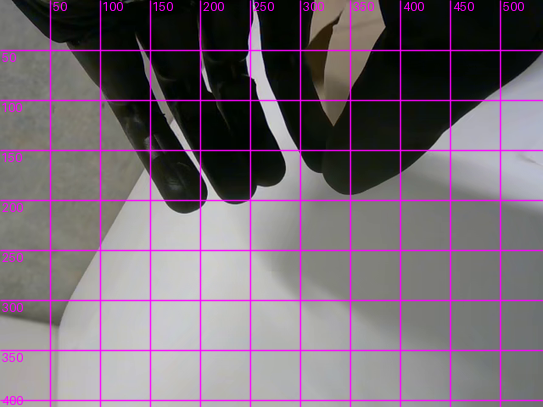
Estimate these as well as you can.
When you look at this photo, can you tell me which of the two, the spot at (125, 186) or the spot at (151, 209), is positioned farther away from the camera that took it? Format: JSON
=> {"result": "spot at (125, 186)"}
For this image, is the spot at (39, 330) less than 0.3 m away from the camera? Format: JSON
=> {"result": false}
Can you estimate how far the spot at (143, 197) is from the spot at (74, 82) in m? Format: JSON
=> {"result_m": 0.190}
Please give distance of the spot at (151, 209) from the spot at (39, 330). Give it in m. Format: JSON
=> {"result_m": 0.275}
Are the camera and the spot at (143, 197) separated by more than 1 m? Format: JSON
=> {"result": false}
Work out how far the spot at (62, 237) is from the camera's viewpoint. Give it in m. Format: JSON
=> {"result_m": 0.524}
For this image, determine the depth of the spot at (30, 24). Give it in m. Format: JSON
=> {"result_m": 0.435}
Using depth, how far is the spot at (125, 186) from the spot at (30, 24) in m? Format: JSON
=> {"result_m": 0.249}
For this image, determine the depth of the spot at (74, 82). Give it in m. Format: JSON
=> {"result_m": 0.476}
